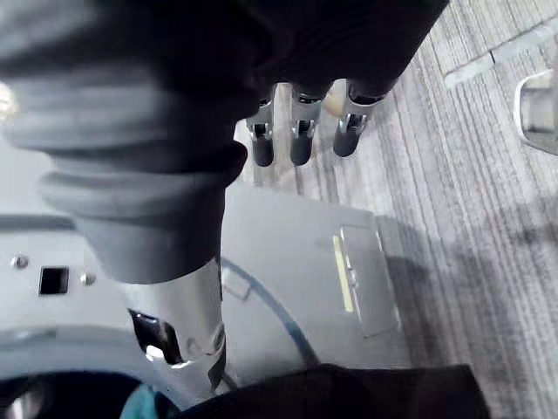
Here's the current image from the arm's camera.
**Compare the spot at pixel (280, 254) with the spot at pixel (41, 295): which one is closer to the camera? Tell me briefly.**
The spot at pixel (41, 295).

**Could you figure out which of the spot at pixel (48, 262) and the spot at pixel (554, 168) is farther away? Tell me briefly.**
The spot at pixel (554, 168) is further away.

**How far would I have to move to get from the spot at pixel (332, 254) to the spot at pixel (280, 254) in a straight line? Roughly is fine. Tell me briefly.**
I'd say 9 centimetres.

**What's the distance to the spot at pixel (332, 254) from the camera position? Roughly is fine. Tell me briefly.**
35 centimetres or so.

**depth of the spot at pixel (161, 118)
Roughly is fine. Tell me briefly.**
The depth is 4 centimetres.

